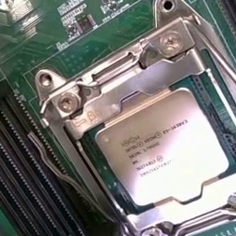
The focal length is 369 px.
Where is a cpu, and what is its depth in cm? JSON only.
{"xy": [164, 147], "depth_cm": 14.6}
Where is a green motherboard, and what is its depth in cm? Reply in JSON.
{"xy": [85, 9], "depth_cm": 14.4}
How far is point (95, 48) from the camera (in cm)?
14.8
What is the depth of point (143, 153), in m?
0.149
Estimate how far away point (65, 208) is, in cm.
17.3
